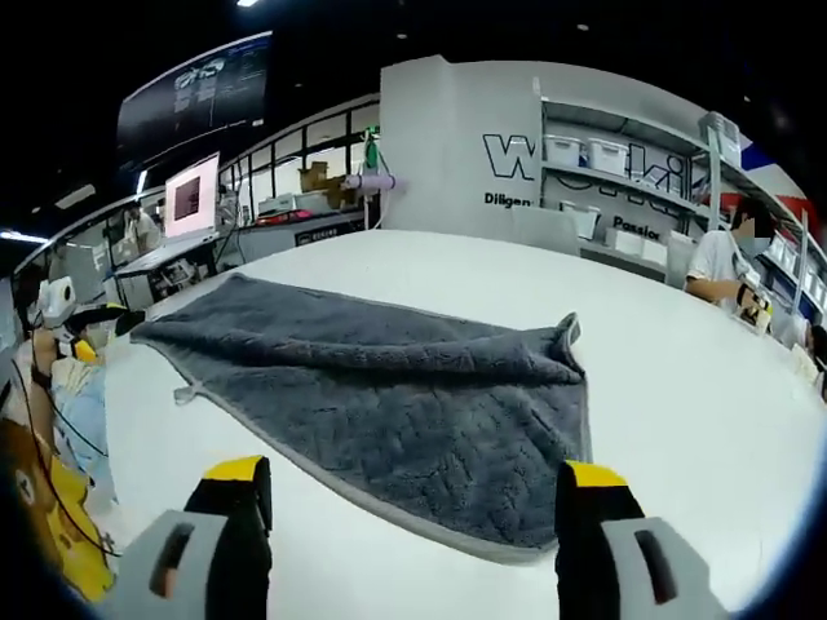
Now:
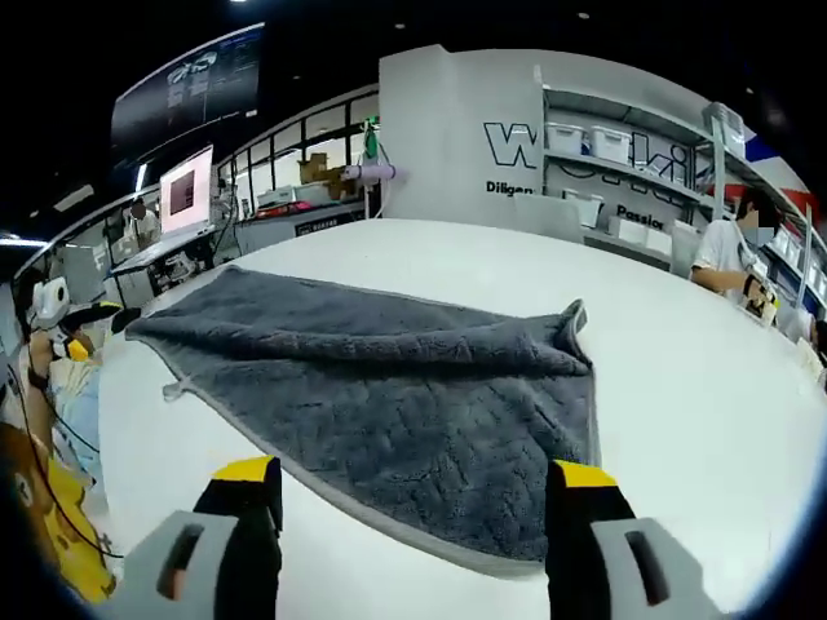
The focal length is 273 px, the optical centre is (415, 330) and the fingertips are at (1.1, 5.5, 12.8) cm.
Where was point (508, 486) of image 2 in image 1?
[508, 482]
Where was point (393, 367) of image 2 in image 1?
[401, 375]
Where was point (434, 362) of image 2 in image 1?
[439, 371]
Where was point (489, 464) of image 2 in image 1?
[489, 462]
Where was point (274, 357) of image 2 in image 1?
[287, 364]
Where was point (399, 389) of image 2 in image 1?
[408, 396]
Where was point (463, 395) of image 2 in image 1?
[466, 402]
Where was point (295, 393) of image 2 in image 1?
[309, 398]
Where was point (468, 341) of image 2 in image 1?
[471, 352]
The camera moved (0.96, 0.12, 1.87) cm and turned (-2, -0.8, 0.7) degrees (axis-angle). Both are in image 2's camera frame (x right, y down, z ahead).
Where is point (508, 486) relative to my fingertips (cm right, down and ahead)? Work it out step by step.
Same point in image 1: (508, 482)
Lens distortion: noticeable, but triangulation still works here
Without the rotation = (508, 482) rotated by (2, 0.8, -0.7) degrees = (512, 469)
Disparity in y = 469 - 486 = -17 px
Pixels from centre = 469 - 330 = 139 px
Depth = (focal length * move down - pixels from centre * move ahead) / disparity = (273 * 0.12 - 139 * 1.87) / (-17) = (32.76 - 259.93) / (-17) = -227.17 / (-17) = 13.4 cm
Right of the camera ≈ 5.4 cm
Down from the camera ≈ 9.1 cm
From the fingertips = (right, down, depth) - fingertips = (5.4, 9.1, 13.4) - (1.1, 5.5, 12.8) = (4.3, 3.6, 0.6) cm
Between the fingers? no
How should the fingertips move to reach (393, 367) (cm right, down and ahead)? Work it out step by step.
Same point in image 1: (401, 375)
Lens distortion: small
Without the rotation = (401, 375) rotated by (2, 0.8, -0.7) degrees = (405, 365)
Disparity in x = 405 - 393 = 12 px
Pixels from centre = 405 - 415 = -10 px
Depth = (focal length * move right - pixels from centre * move ahead) / disparity = (273 * 0.96 - (-10) * 1.87) / 12 = (262.08 - (-18.7)) / 12 = 280.78 / 12 = 23.4 cm
Right of the camera = (x - centre x) * depth / focal length = (393 - 415) * 23.4 / 273 = -1.9 cm
Down from the camera = (y - centre y) * depth / focal length = (367 - 330) * 23.4 / 273 = 3.2 cm
From the fingertips = (right, down, depth) - fingertips = (-1.9, 3.2, 23.4) - (1.1, 5.5, 12.8) = (-3.0, -2.3, 10.6) cm
Between the fingers? no
